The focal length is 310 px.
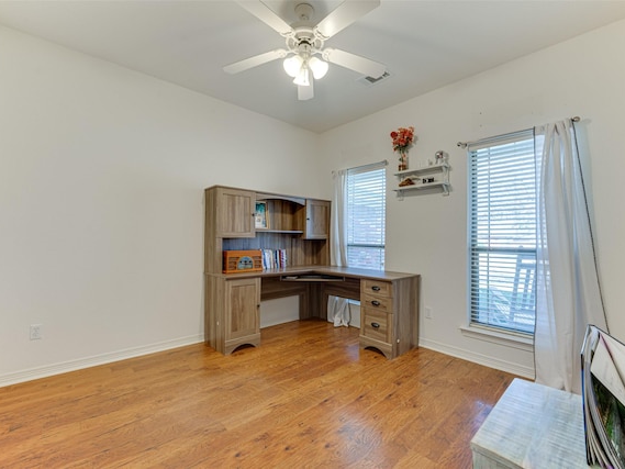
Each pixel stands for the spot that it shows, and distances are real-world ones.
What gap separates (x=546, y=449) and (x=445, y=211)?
8.14 ft

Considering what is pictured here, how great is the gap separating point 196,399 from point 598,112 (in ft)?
12.3

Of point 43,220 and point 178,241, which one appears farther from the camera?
point 178,241

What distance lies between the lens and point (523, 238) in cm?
270

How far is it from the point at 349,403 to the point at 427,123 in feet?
9.53

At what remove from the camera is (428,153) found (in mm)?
3348

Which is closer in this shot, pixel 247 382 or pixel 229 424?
pixel 229 424

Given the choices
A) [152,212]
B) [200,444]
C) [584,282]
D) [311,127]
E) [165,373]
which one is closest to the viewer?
[200,444]

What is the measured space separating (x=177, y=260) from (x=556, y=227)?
3.55 m

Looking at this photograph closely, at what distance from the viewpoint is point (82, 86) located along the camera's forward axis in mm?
2837

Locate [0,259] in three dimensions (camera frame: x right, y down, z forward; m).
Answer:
(-2.45, 0.20, 2.48)

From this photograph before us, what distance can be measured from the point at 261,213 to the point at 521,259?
289 cm

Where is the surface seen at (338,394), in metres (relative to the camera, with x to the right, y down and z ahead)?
(0.20, 1.22, 2.33)

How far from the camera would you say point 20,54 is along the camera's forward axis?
8.42ft

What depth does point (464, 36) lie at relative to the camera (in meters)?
2.46

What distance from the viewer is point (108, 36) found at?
8.51 ft

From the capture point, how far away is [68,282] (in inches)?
108

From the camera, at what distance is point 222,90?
3.46 metres

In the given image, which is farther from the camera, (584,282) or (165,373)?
(165,373)

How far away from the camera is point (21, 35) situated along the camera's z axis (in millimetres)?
2562

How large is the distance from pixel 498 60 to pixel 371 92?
123 cm

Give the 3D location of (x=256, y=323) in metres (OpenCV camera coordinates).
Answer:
(-0.60, 0.96, 3.33)

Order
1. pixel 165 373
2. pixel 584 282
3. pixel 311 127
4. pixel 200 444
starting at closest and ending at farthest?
pixel 200 444 → pixel 584 282 → pixel 165 373 → pixel 311 127
